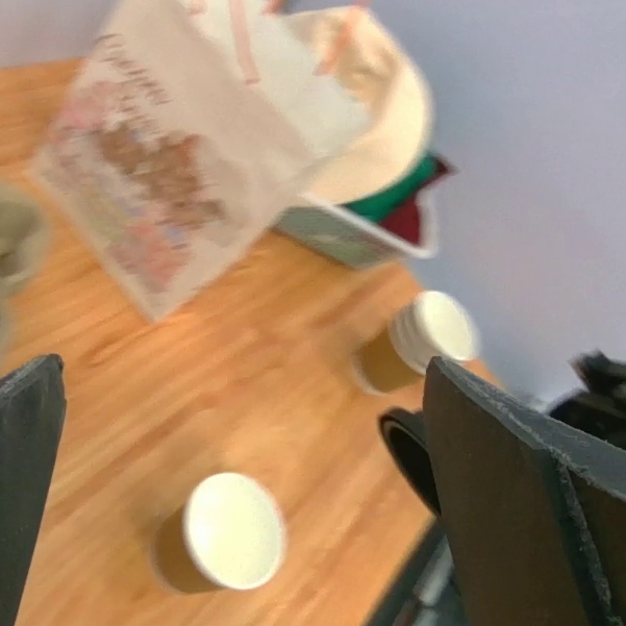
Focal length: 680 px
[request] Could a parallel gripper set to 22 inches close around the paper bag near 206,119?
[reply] Yes.
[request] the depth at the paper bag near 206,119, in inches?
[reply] 21.8 inches.
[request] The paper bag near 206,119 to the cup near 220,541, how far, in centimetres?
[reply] 33.4 centimetres.
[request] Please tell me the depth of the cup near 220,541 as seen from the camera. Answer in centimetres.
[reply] 51.5 centimetres.
